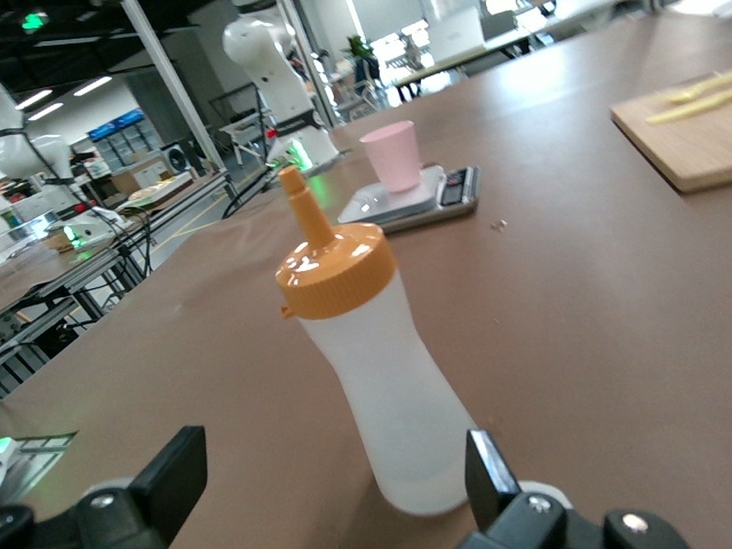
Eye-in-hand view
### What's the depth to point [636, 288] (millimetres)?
Looks like 338 mm.

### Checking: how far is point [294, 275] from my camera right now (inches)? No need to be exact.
It's roughly 7 in from the lens.

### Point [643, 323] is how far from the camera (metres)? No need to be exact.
0.31 m from the camera.

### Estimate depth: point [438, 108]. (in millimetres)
1336 mm.

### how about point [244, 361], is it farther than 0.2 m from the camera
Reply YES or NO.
YES.

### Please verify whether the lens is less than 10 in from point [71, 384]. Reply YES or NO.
NO.

